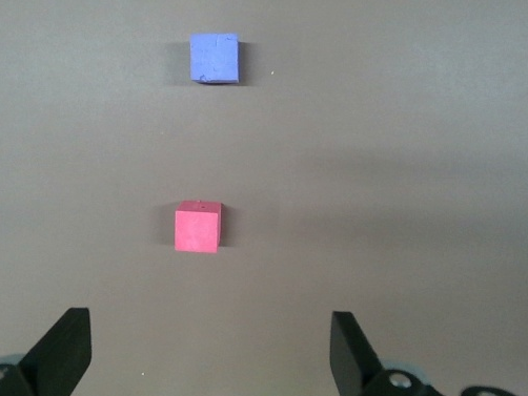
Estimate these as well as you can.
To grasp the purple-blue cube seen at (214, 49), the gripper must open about 0.061 m.
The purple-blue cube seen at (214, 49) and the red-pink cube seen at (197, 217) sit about 0.227 m from each other.
